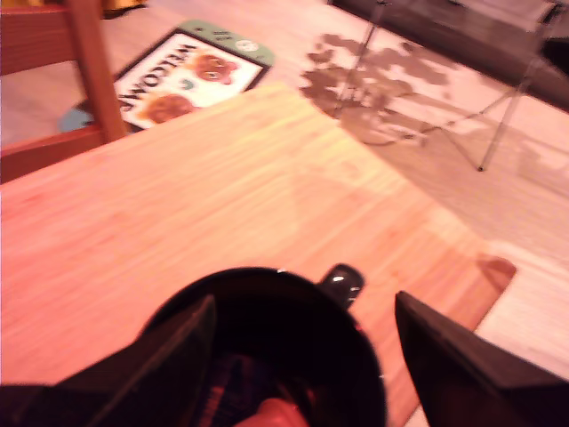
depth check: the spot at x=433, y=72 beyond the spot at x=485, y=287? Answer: yes
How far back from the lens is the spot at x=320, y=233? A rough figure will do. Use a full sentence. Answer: The image puts the spot at x=320, y=233 at a depth of 28 cm.
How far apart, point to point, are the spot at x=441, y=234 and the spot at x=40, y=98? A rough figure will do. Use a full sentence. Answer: A straight line from the spot at x=441, y=234 to the spot at x=40, y=98 would be 139 cm long.
